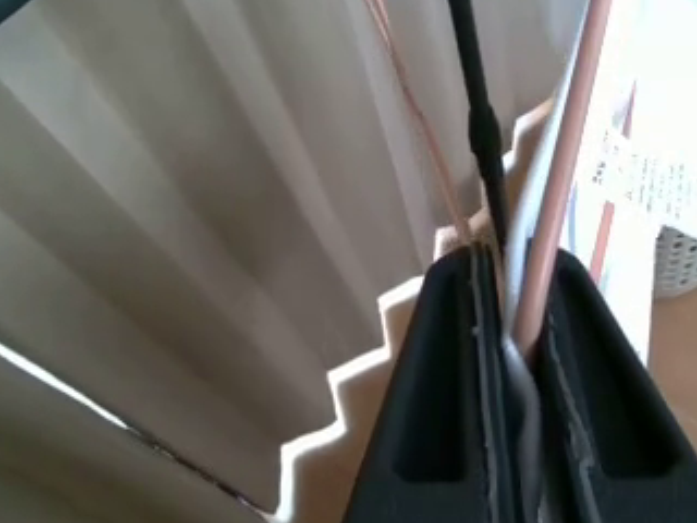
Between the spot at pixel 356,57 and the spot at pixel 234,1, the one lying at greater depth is the spot at pixel 356,57.
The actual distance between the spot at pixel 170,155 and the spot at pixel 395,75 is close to 38.1 cm.
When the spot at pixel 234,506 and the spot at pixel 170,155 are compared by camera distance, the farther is the spot at pixel 234,506.
